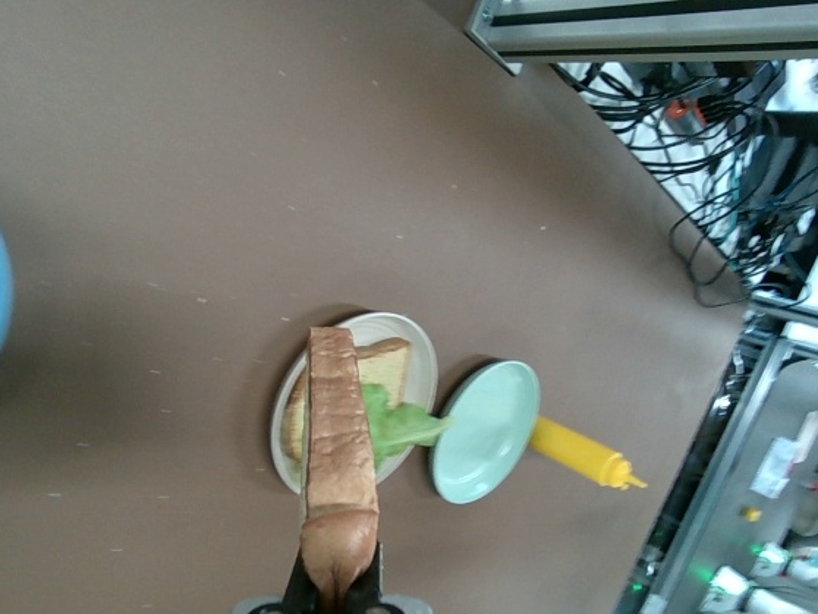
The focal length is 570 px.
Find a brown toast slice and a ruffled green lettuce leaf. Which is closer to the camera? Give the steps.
Brown toast slice: at (340, 455), depth ≈ 15.1 cm
Ruffled green lettuce leaf: at (400, 424), depth ≈ 57.5 cm
Depths: 15.1 < 57.5
Answer: brown toast slice
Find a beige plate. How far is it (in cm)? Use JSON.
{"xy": [277, 438], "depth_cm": 50.3}
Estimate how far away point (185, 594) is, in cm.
51.8
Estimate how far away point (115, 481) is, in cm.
43.2
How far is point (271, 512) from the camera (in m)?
0.55
